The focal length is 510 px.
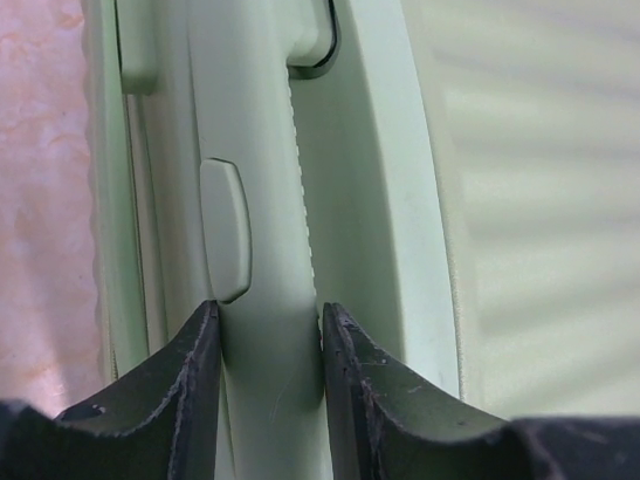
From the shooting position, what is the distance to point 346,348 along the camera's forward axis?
0.335 feet

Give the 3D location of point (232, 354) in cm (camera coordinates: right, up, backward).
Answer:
(-2.3, -2.9, -12.7)

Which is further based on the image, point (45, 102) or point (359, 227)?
point (45, 102)

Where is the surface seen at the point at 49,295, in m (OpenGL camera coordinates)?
(-0.188, -0.039, -0.334)

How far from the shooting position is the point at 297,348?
0.127 metres

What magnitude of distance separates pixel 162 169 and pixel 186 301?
4.1cm

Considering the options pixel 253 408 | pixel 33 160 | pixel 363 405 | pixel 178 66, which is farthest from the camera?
pixel 33 160

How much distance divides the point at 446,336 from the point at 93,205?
0.274 m

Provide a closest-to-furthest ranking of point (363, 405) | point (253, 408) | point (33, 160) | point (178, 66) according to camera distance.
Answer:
point (363, 405) < point (253, 408) < point (178, 66) < point (33, 160)

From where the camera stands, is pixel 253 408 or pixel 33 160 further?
pixel 33 160

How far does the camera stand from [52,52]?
0.347m

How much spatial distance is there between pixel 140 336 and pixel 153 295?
14 millimetres

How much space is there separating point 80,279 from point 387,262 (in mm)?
275

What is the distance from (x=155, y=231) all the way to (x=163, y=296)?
21 mm

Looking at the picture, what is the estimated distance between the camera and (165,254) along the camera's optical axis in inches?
6.06

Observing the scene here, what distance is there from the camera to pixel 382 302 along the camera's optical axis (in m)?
0.147

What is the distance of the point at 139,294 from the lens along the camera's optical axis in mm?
158

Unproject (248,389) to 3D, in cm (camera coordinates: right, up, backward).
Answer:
(-1.8, -3.8, -12.6)

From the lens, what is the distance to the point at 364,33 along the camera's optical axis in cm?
15.2

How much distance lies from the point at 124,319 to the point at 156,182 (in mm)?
45

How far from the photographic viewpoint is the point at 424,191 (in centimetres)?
15.4

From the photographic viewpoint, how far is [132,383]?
0.080 meters
